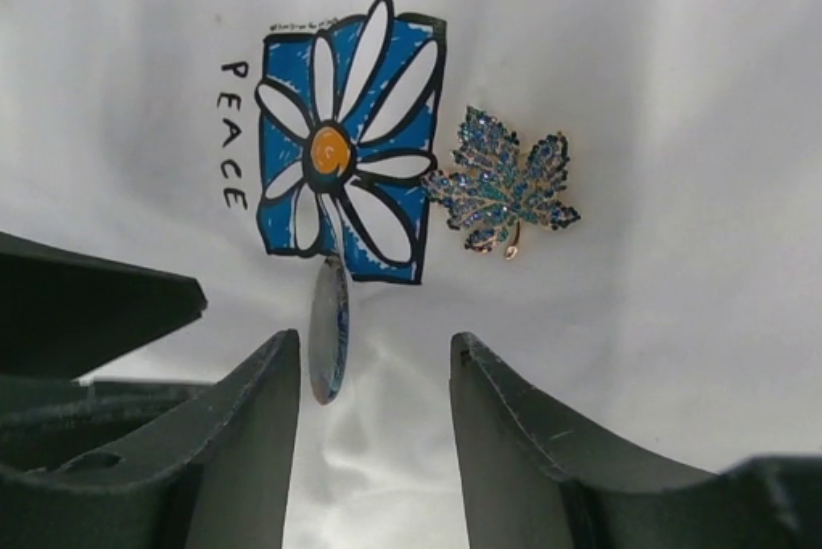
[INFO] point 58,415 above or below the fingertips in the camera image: below
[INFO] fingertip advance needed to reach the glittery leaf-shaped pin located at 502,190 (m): 0.043
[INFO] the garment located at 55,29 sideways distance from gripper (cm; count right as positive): -12.1
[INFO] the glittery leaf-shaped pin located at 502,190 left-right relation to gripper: right
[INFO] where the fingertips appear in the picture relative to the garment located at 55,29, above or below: below
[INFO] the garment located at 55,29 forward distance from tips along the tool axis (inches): 5.5
